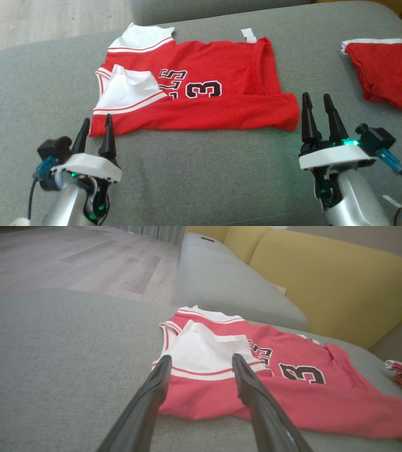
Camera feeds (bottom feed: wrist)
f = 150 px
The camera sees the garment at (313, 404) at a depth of 20.2 centimetres.
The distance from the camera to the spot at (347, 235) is 89.7 centimetres.
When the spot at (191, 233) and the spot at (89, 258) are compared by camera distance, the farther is the spot at (191, 233).
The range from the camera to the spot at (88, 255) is 143.8 centimetres.
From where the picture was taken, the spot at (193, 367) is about 19.7 centimetres away.
